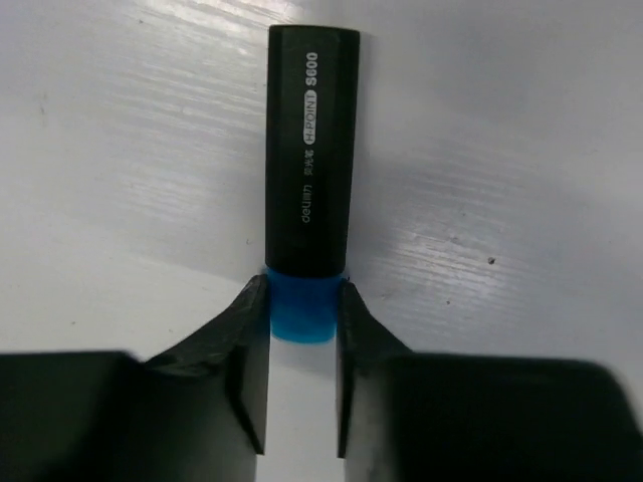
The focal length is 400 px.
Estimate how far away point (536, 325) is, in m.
0.152
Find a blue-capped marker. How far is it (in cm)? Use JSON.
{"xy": [313, 60], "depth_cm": 10.3}
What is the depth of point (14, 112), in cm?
12.4
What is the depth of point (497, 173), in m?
0.125
